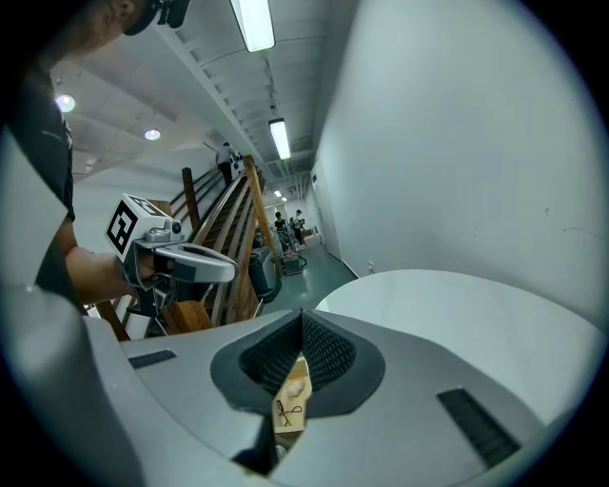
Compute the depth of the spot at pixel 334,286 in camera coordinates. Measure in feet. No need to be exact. 6
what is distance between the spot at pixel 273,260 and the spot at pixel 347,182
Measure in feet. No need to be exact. 5
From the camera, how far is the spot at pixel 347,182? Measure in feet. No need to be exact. 5
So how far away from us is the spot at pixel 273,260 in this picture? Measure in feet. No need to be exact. 7
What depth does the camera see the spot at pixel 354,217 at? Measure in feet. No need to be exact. 5
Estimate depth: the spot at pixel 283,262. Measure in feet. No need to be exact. 9
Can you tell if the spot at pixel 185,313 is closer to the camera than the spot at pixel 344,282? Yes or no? yes
